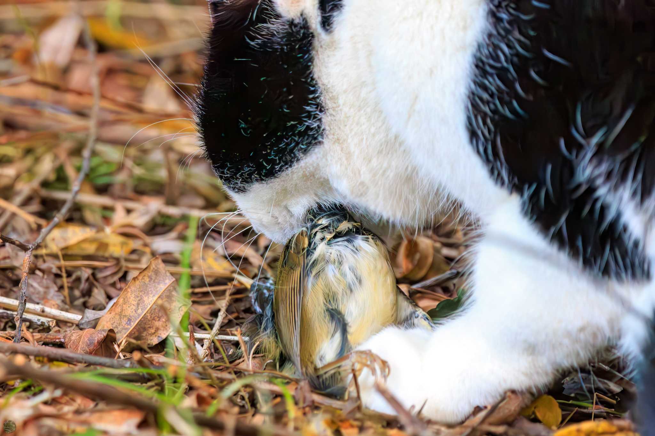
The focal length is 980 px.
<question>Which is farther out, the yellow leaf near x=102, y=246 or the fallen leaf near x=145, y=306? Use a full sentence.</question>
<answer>Of the yellow leaf near x=102, y=246 and the fallen leaf near x=145, y=306, the one with the larger depth is the yellow leaf.</answer>
